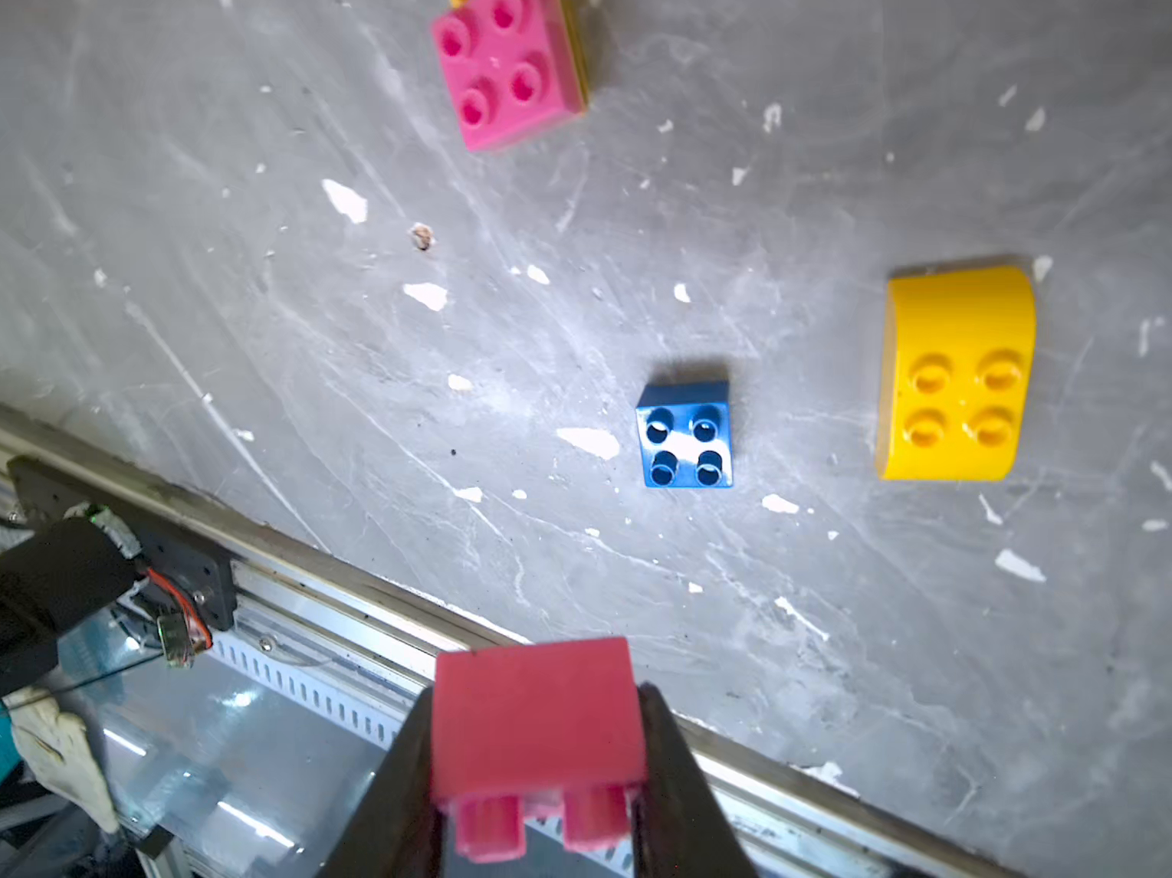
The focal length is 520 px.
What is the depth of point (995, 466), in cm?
15.2
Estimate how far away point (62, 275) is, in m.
0.294
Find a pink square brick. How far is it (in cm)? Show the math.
Position in the image: (535, 723)
Edge pixels: (432, 761), (644, 738)
Size in the image = √((644 − 432)² + (761 − 738)²) = 213 px
Physical size ≈ 3.0 cm
Depth = focal length × physical size / size in the image = 520 × 3.0 / 213 = 7.3 cm
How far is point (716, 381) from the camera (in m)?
0.193
